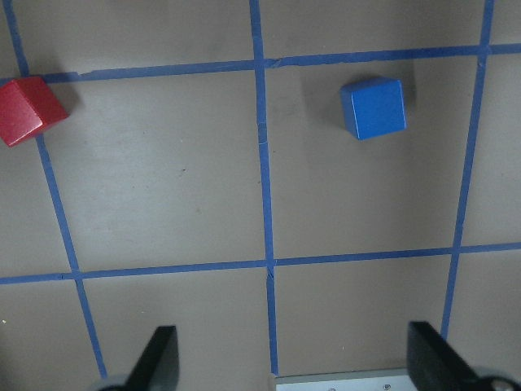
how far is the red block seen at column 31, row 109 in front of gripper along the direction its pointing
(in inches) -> 8.4 in
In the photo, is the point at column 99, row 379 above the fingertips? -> No
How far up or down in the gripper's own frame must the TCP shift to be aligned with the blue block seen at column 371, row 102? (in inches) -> Up: 4.9 in
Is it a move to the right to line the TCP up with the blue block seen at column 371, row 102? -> Yes
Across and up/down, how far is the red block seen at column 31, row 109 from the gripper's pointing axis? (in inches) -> Left: 9.2 in / up: 4.6 in
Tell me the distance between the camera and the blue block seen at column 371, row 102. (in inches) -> 14.3 in
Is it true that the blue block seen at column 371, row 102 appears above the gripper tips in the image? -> Yes
